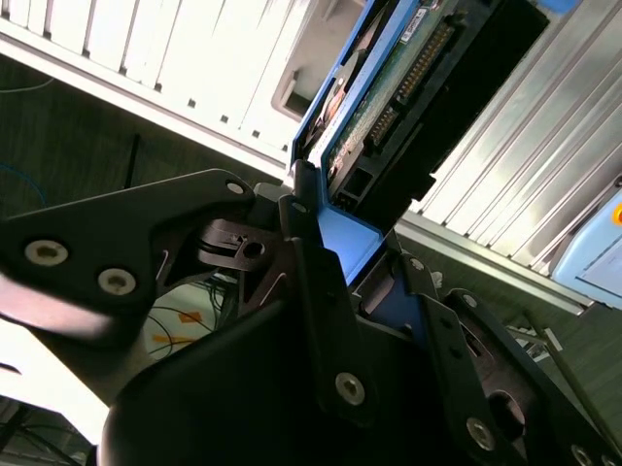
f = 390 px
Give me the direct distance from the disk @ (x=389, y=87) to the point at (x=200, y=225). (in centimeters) 7.4 cm
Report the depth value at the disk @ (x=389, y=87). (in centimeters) 12.4 cm
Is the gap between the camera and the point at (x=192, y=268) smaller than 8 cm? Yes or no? No
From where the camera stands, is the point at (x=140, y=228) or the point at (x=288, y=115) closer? The point at (x=140, y=228)
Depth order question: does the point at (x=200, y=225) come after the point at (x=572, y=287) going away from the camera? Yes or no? No
